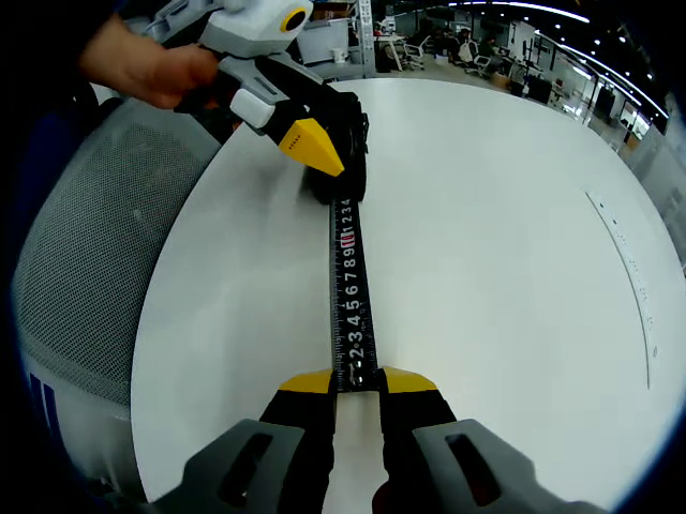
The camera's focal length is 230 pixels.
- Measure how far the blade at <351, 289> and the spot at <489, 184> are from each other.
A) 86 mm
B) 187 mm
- B
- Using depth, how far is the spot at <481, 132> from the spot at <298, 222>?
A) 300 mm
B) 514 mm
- A
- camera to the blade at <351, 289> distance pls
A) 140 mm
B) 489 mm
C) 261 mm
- A
